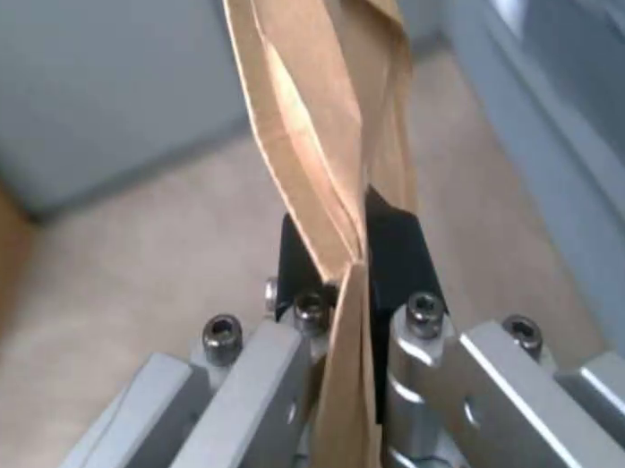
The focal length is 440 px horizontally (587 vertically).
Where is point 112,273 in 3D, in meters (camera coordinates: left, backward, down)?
(0.387, -0.835, 0.057)

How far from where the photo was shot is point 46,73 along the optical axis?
31.62 inches

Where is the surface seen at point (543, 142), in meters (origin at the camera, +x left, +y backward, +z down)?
(-0.261, -0.495, -0.078)

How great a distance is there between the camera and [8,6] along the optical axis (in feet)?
2.36

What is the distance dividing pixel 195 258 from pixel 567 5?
0.62 m

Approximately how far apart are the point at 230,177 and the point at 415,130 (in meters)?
0.37

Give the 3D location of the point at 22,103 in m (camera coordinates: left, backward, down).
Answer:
(0.572, -0.830, -0.193)

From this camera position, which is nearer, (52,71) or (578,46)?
(578,46)

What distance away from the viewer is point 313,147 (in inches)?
4.87

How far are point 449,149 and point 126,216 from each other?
0.66 m

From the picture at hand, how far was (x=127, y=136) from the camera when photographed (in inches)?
36.02

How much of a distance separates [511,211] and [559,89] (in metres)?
0.26

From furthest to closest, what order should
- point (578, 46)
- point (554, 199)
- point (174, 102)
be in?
point (174, 102) > point (554, 199) > point (578, 46)

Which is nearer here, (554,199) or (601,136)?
(601,136)

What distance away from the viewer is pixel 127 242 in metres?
0.87

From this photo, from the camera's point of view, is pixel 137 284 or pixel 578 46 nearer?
pixel 578 46

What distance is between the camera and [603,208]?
39.9 centimetres

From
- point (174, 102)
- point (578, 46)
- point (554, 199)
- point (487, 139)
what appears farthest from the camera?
point (174, 102)

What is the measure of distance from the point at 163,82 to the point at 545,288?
0.72 m

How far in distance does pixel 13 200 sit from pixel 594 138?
1.10 m

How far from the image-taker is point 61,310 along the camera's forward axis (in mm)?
840

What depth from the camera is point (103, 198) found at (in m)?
0.99

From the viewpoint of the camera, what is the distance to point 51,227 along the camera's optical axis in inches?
39.33
